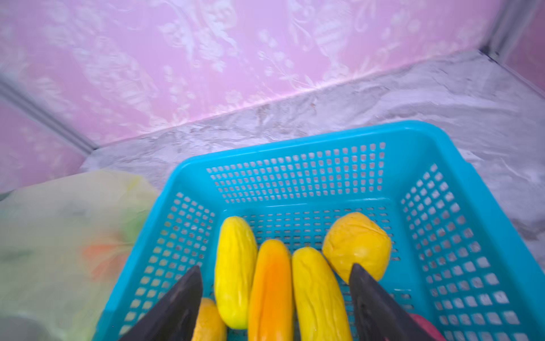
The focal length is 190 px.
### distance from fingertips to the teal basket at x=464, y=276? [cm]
roughly 17.6 cm

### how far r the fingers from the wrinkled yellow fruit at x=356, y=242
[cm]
roughly 13.7 cm

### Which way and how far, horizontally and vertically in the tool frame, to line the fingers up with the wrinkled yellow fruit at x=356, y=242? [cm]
right: 8.8 cm, down: 6.7 cm

